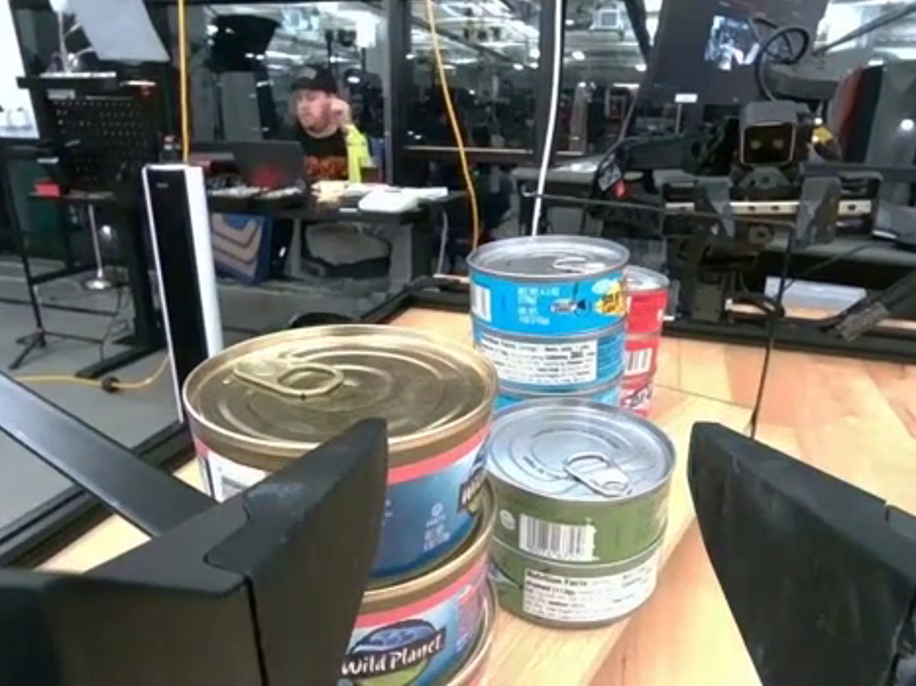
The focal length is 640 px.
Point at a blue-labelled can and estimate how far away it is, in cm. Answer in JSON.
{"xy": [567, 362], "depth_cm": 31.8}
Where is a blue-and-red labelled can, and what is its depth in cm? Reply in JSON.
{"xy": [545, 280], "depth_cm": 30.4}
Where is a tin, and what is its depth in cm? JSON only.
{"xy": [413, 643], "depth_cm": 16.8}
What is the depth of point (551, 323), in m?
0.310
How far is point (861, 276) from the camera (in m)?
0.937
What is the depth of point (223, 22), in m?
3.307
